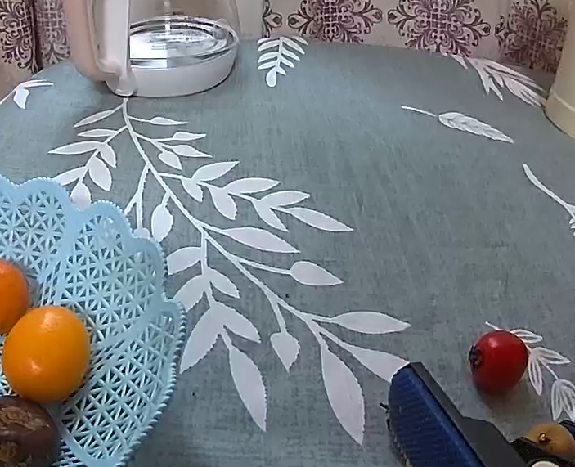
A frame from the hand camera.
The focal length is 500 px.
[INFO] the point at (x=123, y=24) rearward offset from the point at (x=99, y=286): 181 mm
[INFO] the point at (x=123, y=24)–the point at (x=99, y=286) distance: 288 mm
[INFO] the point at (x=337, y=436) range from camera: 208 mm
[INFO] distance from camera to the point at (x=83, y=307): 232 mm
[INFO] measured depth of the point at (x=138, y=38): 448 mm
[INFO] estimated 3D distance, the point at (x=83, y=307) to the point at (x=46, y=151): 178 mm
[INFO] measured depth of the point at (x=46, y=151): 352 mm
